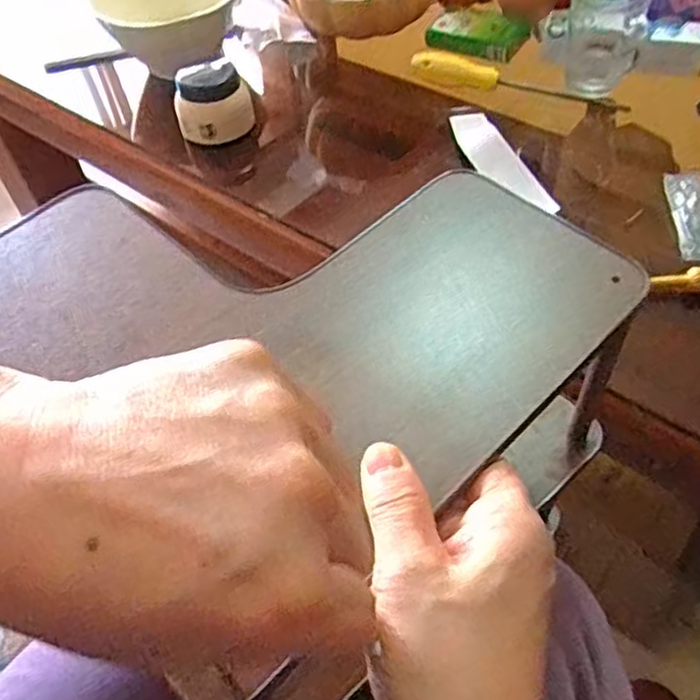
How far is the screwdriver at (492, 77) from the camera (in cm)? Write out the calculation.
Opposite edges: (411, 59), (630, 109)
Real size across the line of sight ≈ 26.1 cm
Apparent size = sqrt((630 - 411)^2 + (109 - 59)^2) = 225 px
Focal length ≈ 690 px
Depth = focal length * real size / apparent size = 690 * 26.1 / 225 = 80.0 cm
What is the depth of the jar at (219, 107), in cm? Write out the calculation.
Opposite edges: (220, 58), (220, 145)
Real size across the line of sight ≈ 9.9 cm
Apparent size = 145 - 58 = 87 px
Depth = focal length * real size / apparent size = 690 * 9.9 / 87 = 78.5 cm
